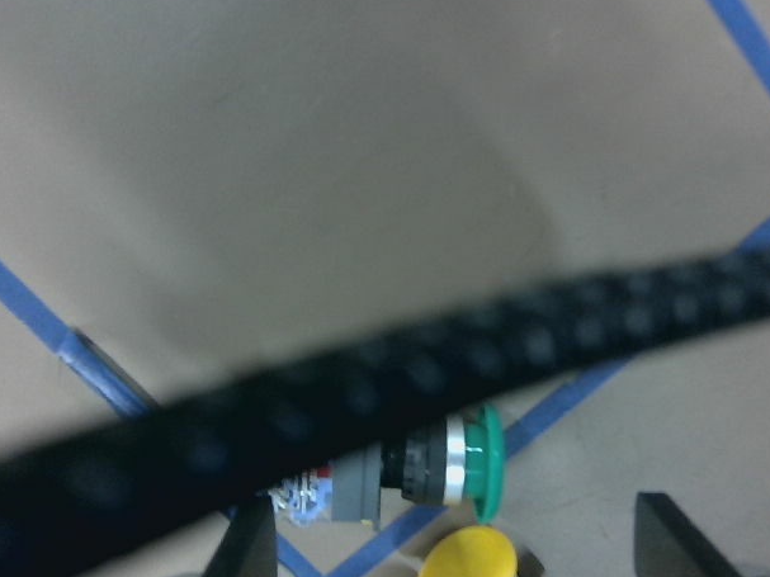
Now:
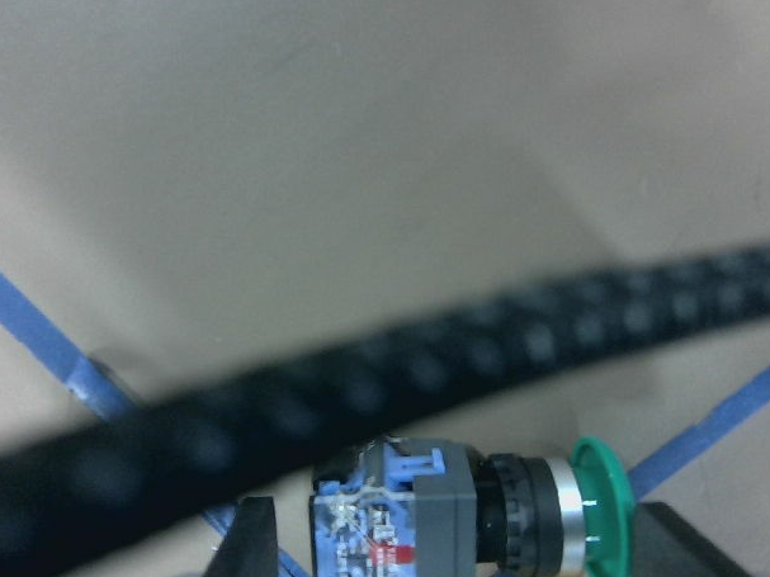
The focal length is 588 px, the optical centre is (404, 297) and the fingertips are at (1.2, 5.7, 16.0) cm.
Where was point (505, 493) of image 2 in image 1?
[407, 433]
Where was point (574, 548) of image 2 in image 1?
[454, 476]
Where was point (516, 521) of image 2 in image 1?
[412, 454]
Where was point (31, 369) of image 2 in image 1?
[28, 341]
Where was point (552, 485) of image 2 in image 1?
[444, 431]
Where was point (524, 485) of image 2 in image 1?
[422, 428]
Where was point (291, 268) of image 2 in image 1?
[233, 259]
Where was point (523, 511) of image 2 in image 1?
[418, 447]
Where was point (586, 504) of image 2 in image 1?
[470, 450]
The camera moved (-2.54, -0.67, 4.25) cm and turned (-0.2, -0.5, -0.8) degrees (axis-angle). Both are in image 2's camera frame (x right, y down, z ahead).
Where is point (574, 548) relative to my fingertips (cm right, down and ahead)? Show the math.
Match in image 1: (454, 476)
Lens distortion: small
With the camera's turn undone = (454, 476) rotated by (0.2, 0.5, 0.8) degrees = (457, 475)
Parallax in x = 457 - 574 = -117 px
Pixels from centre = 457 - 404 = 53 px
Depth = (focal length * move right - pixels from centre * move ahead) / parallax = (588 * (-2.54) - 53 * 4.25) / (-117) = (-1493.52 - 225.25) / (-117) = -1718.77 / (-117) = 14.7 cm
Right of the camera = (x - centre x) * depth / focal length = (574 - 404) * 14.7 / 588 = 4.2 cm
Down from the camera = (y - centre y) * depth / focal length = (548 - 297) * 14.7 / 588 = 6.3 cm
Offset = (right, down, depth) - fingertips = (4.2, 6.3, 14.7) - (1.2, 5.7, 16.0) = (3.0, 0.6, -1.3) cm
Between the fingers? maybe
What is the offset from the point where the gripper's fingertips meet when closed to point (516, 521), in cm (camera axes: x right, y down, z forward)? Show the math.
Match in image 1: (412, 454)
Lens distortion: small
With the camera's turn undone = (412, 454) rotated by (0.2, 0.5, 0.8) degrees = (415, 452)
Parallax in x = 415 - 516 = -101 px
Pixels from centre = 415 - 404 = 11 px
Depth = (focal length * move right - pixels from centre * move ahead) / parallax = (588 * (-2.54) - 11 * 4.25) / (-101) = (-1493.52 - 46.75) / (-101) = -1540.27 / (-101) = 15.3 cm
Right of the camera = (x - centre x) * depth / focal length = (516 - 404) * 15.3 / 588 = 2.9 cm
Down from the camera = (y - centre y) * depth / focal length = (521 - 297) * 15.3 / 588 = 5.8 cm
Offset = (right, down, depth) - fingertips = (2.9, 5.8, 15.3) - (1.2, 5.7, 16.0) = (1.7, 0.1, -0.7) cm
Between the fingers? yes
